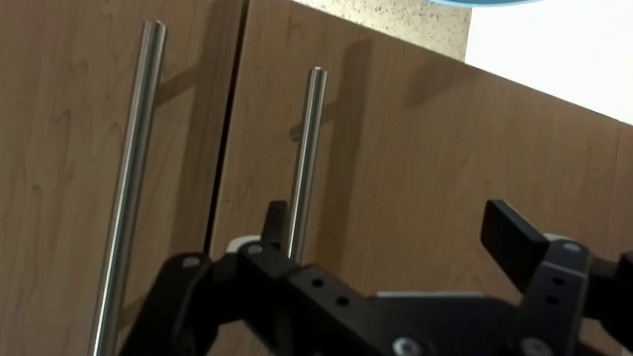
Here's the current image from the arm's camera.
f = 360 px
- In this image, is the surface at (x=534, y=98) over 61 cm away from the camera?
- Nope.
